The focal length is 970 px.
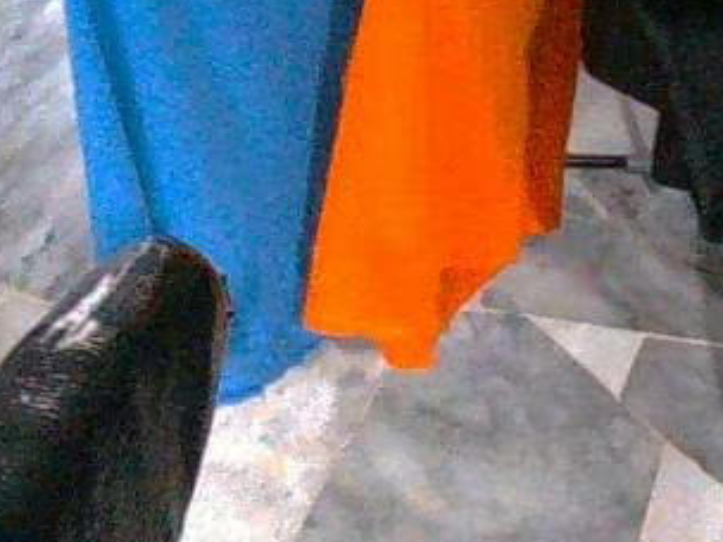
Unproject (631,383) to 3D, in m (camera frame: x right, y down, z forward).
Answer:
(0.295, 0.123, 1.037)

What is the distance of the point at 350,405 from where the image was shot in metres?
1.02

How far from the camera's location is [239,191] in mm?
694

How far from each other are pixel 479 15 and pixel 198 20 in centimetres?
17.6

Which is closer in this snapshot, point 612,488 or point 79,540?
point 79,540

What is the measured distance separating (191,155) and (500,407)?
19.37 inches

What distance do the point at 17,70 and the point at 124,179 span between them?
0.88 metres

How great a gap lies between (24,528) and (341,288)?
62.6 centimetres

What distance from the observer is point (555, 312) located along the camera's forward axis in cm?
111.0

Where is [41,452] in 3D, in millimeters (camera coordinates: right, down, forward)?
(-21, 12, 67)

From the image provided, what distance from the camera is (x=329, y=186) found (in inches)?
25.44

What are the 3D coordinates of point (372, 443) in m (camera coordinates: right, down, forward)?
(0.012, 0.175, 0.983)

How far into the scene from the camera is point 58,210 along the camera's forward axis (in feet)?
4.00

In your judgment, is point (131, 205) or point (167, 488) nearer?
point (167, 488)

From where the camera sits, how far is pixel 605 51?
2.303ft

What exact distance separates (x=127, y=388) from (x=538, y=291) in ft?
3.56

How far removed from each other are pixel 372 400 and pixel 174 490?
946mm

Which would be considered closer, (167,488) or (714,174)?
(167,488)

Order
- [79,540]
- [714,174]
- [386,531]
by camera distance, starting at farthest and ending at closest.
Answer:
[386,531] > [714,174] > [79,540]

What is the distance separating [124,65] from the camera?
1.987 feet

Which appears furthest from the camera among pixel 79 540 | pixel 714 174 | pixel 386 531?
pixel 386 531

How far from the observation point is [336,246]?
2.187 feet

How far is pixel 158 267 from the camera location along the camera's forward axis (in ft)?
0.31
